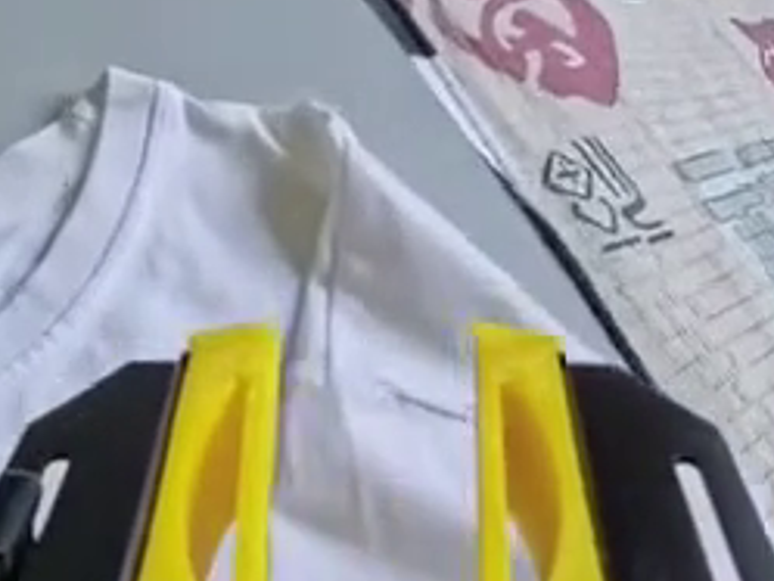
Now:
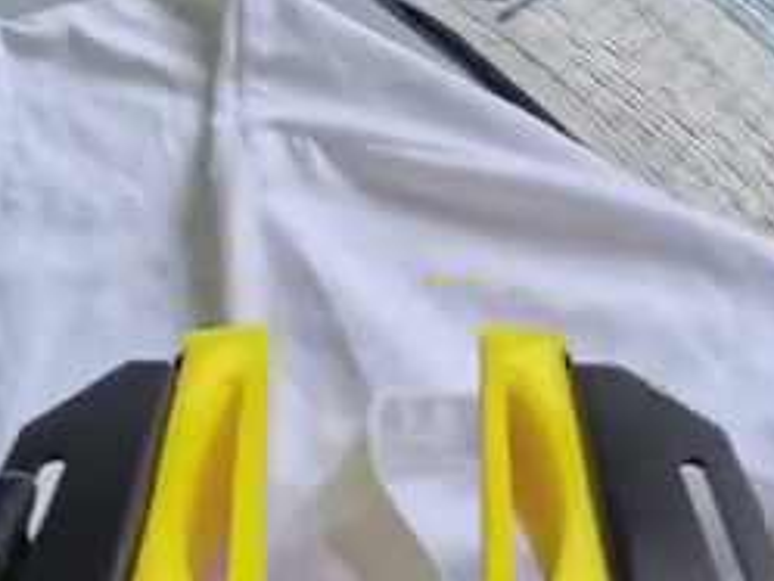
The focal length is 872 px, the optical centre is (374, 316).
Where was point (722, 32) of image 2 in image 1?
out of view
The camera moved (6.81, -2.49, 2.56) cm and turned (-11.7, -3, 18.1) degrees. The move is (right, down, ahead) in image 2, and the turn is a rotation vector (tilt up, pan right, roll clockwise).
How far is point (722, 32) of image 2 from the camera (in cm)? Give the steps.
Same point in image 1: out of view, so can't triangulate
Estimated depth: about 54.7 cm
